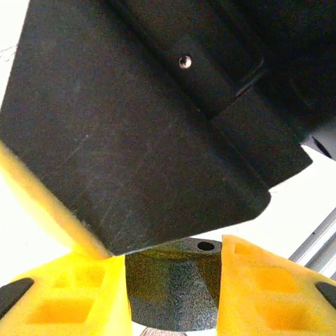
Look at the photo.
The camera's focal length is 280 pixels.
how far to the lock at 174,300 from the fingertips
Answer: 18 millimeters in a straight line.
